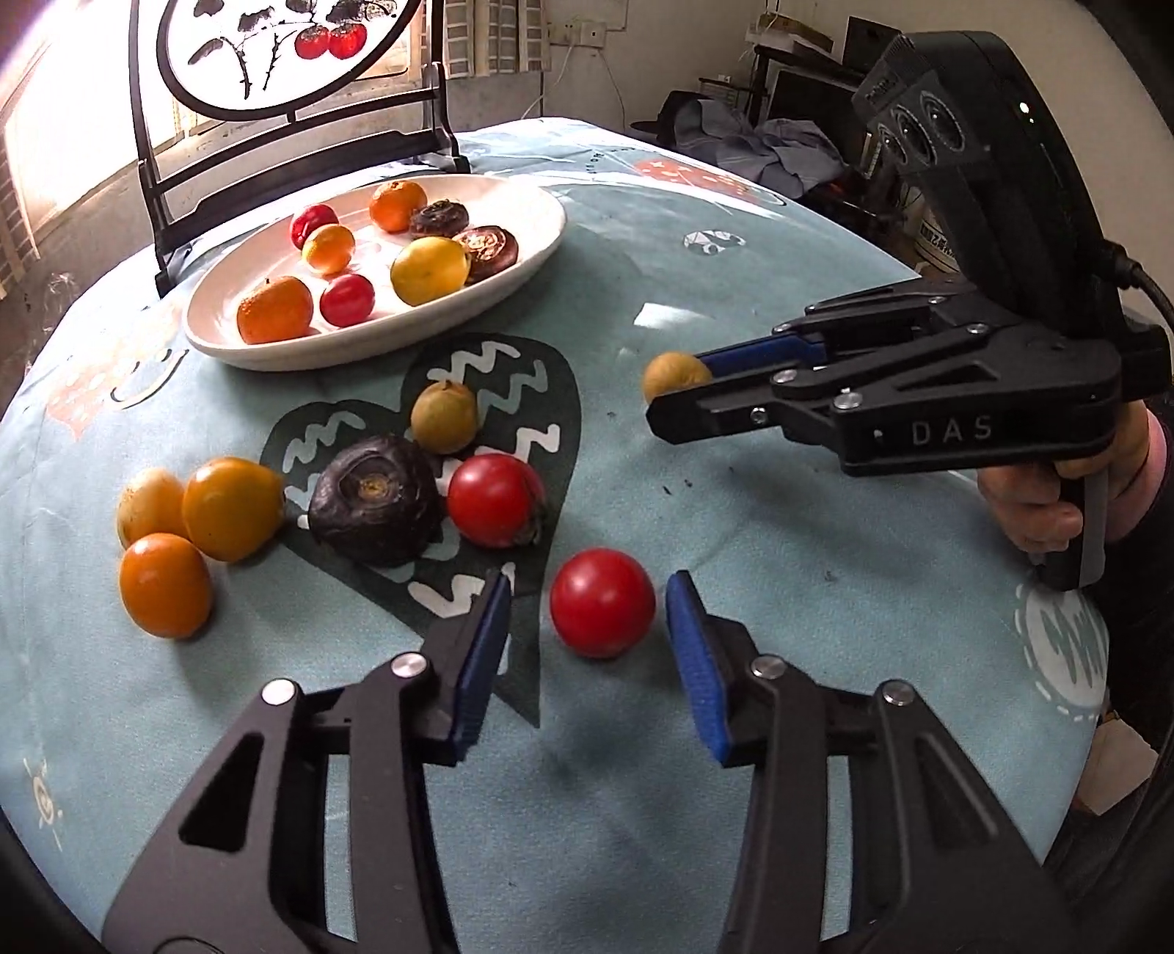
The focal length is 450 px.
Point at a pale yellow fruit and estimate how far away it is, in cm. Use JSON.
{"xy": [446, 405], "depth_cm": 15.6}
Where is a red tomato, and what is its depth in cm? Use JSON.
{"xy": [495, 492], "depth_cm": 13.0}
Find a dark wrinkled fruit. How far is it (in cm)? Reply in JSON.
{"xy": [376, 508], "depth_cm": 12.8}
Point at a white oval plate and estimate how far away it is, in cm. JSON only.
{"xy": [527, 210], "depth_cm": 28.3}
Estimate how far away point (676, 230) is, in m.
0.303
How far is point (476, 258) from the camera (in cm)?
22.1
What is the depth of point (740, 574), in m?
0.144
